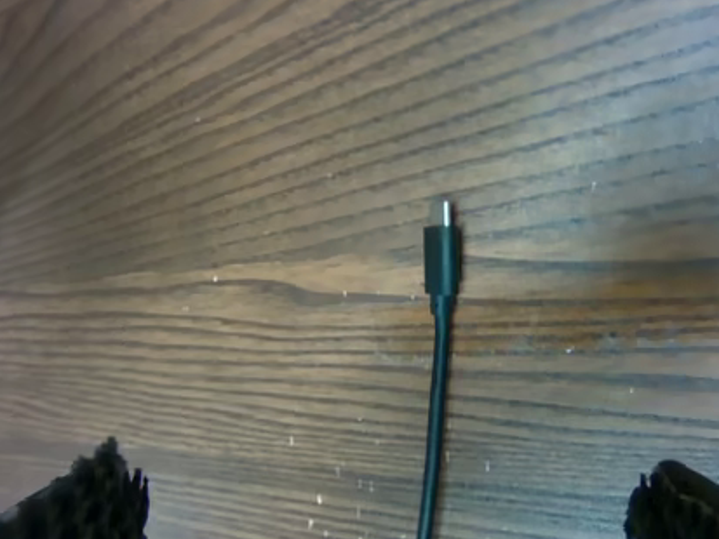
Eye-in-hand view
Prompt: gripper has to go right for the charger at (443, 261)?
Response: yes

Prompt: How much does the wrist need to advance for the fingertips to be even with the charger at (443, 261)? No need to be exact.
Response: 0.08 meters from the fingertips.

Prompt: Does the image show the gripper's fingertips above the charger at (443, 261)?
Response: No.

